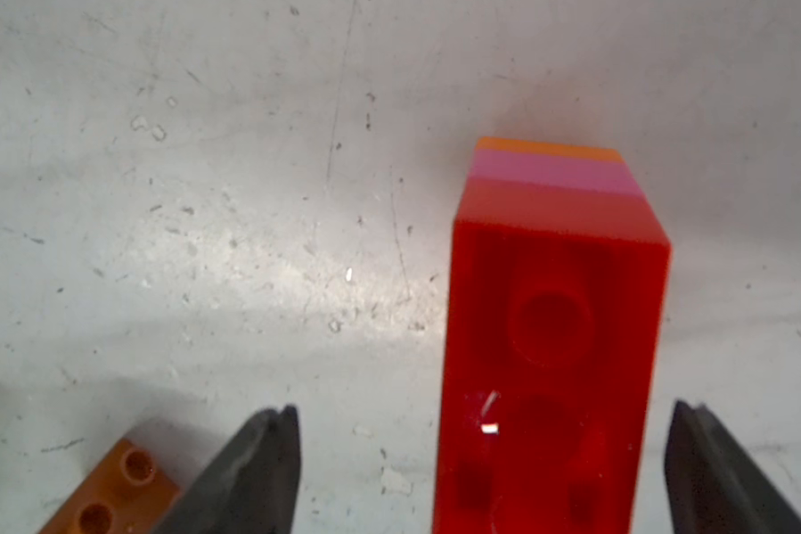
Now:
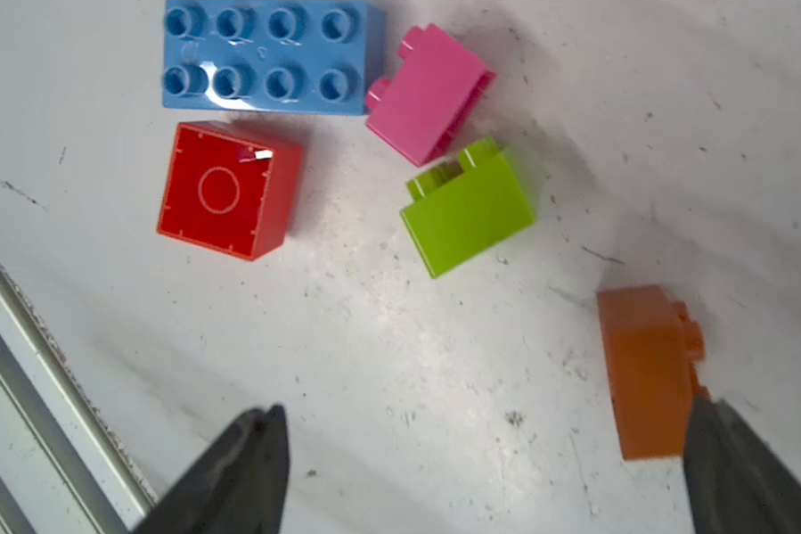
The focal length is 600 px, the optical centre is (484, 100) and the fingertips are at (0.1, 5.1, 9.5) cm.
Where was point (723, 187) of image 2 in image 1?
[105, 310]
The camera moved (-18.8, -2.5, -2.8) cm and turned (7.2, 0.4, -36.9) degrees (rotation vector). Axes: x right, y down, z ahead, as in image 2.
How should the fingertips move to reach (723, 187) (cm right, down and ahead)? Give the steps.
Same point in image 1: (105, 310)
Lens distortion: small
Corrected for the turn = (105, 310) rotated by (-7.2, -0.4, 36.9) degrees = (14, 108)
Parallax in x = 14 − 723 = -709 px
Pixels from centre = 14 − 484 = -470 px
Depth = (focal length × move right − pixels from centre × move ahead) / parallax = (600 × (-18.8) − (-470) × (-2.8)) / (-709) = (-11280 − 1316) / (-709) = -12596 / (-709) = 17.8 cm
Right of the camera ≈ 7.1 cm
Down from the camera ≈ 2.4 cm
Offset = (right, down, depth) − fingertips = (7.1, 2.4, 17.8) − (0.1, 5.1, 9.5) = (7.0, -2.7, 8.3) cm
Between the fingers? no
